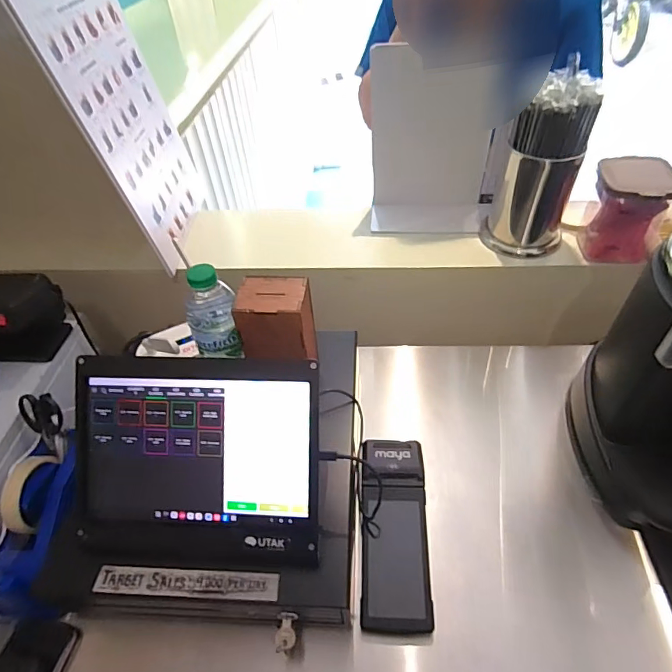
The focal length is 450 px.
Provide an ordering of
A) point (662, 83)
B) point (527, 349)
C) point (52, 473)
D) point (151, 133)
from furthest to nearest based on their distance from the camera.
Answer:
point (662, 83), point (527, 349), point (151, 133), point (52, 473)

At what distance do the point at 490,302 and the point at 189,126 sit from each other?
2.672 feet

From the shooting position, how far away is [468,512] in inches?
51.25

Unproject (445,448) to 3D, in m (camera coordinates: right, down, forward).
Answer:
(0.345, 0.355, 1.416)

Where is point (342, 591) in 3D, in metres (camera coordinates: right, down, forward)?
(0.006, 0.260, 0.457)

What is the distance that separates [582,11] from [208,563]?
103.9 cm

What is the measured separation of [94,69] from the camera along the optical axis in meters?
0.682

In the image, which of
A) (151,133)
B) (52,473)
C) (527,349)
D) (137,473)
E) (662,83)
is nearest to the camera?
(137,473)

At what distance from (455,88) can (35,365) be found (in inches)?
34.31

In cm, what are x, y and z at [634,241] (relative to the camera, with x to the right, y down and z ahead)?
(49.2, -15.6, 74.2)

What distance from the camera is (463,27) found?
0.815 metres

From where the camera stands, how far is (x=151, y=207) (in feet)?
2.541

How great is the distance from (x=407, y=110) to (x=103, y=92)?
546 millimetres

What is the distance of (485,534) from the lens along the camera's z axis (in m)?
1.250

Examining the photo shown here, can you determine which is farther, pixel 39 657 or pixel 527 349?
pixel 527 349

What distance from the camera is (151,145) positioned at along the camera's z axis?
0.823m

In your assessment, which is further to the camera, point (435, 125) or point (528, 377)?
point (528, 377)

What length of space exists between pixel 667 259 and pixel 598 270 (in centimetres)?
28.8

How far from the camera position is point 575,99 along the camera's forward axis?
24.11 inches

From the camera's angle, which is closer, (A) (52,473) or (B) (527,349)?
(A) (52,473)

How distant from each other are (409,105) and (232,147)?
26.42 inches

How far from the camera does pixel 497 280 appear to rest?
811 millimetres

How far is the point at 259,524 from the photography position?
46.3 centimetres
